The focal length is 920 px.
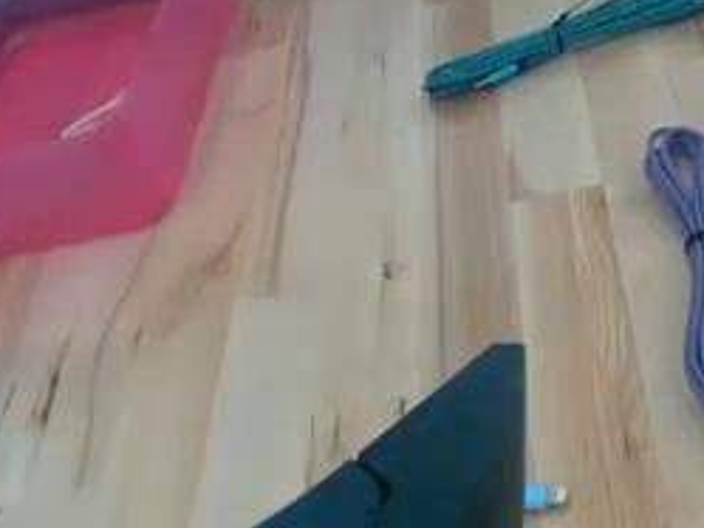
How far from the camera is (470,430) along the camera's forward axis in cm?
8.1

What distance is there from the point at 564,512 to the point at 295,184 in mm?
240

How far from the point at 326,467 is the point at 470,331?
78 millimetres

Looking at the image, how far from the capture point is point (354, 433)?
0.37 m

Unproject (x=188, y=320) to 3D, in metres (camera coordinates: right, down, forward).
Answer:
(-0.072, 0.026, 0.447)

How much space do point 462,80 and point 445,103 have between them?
16 millimetres

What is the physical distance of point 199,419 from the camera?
0.40 metres

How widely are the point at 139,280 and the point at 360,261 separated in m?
0.12

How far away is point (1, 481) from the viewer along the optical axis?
41.9 centimetres

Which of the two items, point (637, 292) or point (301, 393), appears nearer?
point (637, 292)

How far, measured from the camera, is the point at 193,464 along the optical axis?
0.39 m

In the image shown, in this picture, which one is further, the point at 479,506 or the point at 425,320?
the point at 425,320

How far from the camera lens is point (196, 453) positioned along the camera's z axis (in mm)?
390

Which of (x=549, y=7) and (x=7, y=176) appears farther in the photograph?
(x=549, y=7)

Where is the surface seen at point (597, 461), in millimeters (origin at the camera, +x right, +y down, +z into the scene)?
(87, 71, 319)

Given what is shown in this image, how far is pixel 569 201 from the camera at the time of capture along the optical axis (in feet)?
1.35

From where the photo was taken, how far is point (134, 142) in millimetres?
476

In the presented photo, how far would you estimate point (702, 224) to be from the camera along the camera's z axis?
14.16 inches

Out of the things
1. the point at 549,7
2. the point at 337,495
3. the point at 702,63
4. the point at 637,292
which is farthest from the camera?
the point at 549,7

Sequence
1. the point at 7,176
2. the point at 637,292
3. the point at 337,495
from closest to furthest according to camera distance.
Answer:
1. the point at 337,495
2. the point at 637,292
3. the point at 7,176

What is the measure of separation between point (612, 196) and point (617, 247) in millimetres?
33

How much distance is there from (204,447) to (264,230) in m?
0.12

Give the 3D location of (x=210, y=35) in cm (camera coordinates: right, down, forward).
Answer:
(-8.4, -14.2, 59.3)
